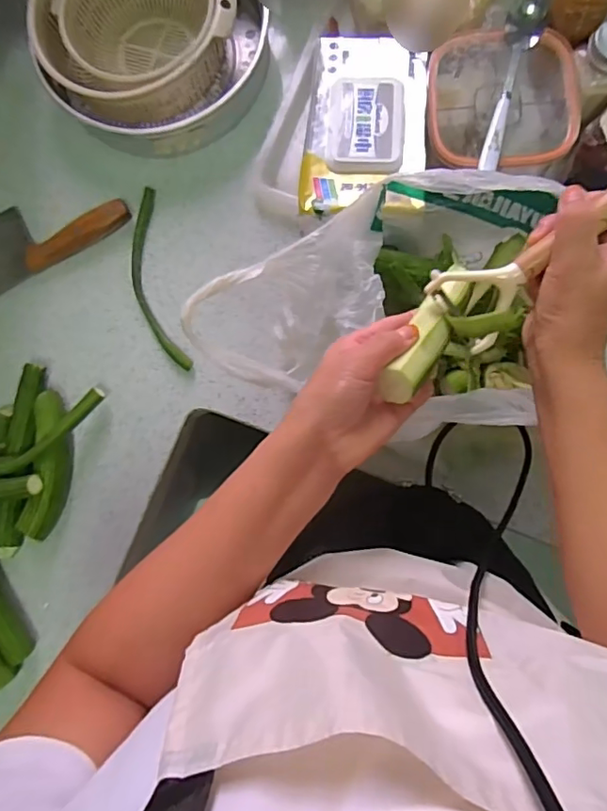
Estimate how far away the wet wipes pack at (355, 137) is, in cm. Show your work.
Endpoints: (332, 35), (332, 214)
Actual span ≈ 16.9 cm
Apparent span = 214 - 35 = 179 px
Focal length ≈ 550 px
Distance from the camera = focal length * actual span / apparent span = 550 * 16.9 / 179 = 51.9 cm
